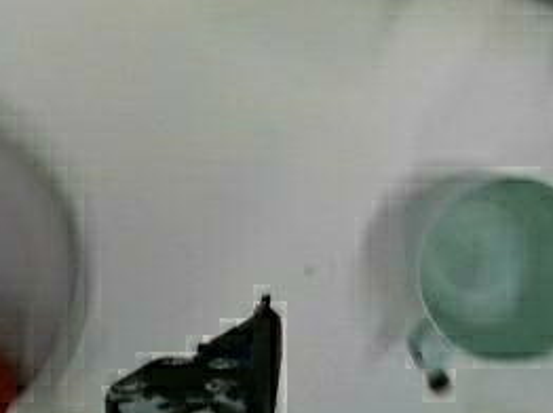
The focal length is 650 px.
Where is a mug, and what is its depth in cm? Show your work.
Location: (505, 249)
Endpoints: (502, 175), (506, 358)
Size in the image = √((506 - 502)² + (358 - 175)²) = 183 px
Real size ≈ 12.2 cm
Depth = focal length · real size / size in the image = 650 · 12.2 / 183 = 43.3 cm
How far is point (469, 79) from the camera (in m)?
0.462
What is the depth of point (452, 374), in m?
0.442
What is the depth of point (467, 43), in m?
0.465
